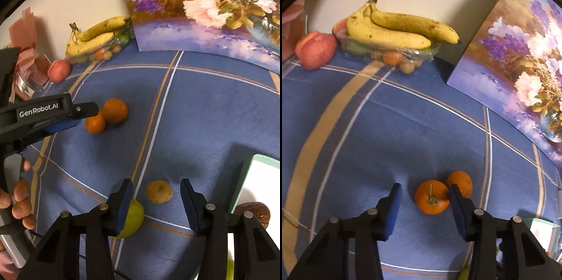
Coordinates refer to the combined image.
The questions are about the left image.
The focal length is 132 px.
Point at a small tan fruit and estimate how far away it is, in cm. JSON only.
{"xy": [159, 191], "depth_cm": 12.2}
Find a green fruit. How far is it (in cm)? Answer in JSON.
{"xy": [134, 218], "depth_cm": 11.0}
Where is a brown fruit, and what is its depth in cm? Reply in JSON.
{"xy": [257, 212], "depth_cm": 8.4}
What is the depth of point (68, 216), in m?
0.062
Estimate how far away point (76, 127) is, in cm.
19.9
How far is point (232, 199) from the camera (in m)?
0.117
